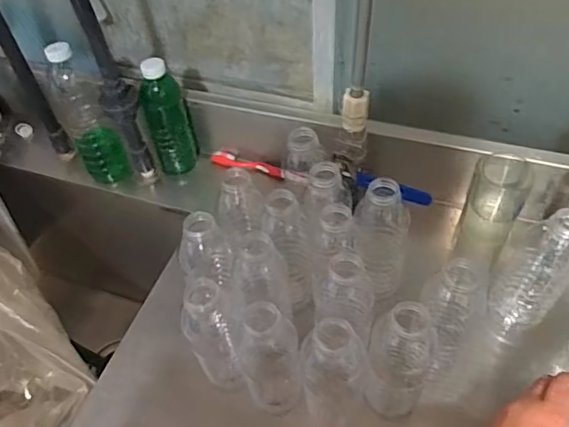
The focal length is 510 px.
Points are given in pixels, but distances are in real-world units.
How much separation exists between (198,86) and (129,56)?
0.137m

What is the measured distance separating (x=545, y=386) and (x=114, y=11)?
2.599ft

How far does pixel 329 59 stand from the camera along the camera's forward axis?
0.689 m

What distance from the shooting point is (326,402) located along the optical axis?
510 millimetres

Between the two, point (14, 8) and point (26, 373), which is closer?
point (26, 373)

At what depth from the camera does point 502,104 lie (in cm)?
67.8

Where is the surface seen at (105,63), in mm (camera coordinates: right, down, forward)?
(-215, -180, 609)

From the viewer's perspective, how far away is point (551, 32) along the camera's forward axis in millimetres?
630

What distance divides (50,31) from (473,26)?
0.608 metres

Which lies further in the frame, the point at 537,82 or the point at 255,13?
the point at 255,13

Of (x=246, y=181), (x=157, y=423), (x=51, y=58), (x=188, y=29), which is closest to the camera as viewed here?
(x=246, y=181)

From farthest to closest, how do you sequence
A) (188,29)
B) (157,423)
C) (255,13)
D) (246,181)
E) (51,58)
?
(188,29), (255,13), (51,58), (157,423), (246,181)

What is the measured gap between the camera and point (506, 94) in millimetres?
671

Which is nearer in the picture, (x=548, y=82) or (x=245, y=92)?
(x=548, y=82)

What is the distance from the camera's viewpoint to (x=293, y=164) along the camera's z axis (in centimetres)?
57.7

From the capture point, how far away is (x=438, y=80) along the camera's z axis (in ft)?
2.238

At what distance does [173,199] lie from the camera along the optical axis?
81.2cm

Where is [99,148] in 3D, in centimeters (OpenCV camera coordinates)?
(-27.3, -9.6, 74.7)

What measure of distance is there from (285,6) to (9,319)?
54.9 centimetres

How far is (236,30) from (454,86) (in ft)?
1.063

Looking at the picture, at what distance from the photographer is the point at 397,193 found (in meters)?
0.497

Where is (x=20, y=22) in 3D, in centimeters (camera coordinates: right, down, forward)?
(-40.2, -29.0, 76.6)

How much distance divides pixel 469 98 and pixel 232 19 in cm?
35.4
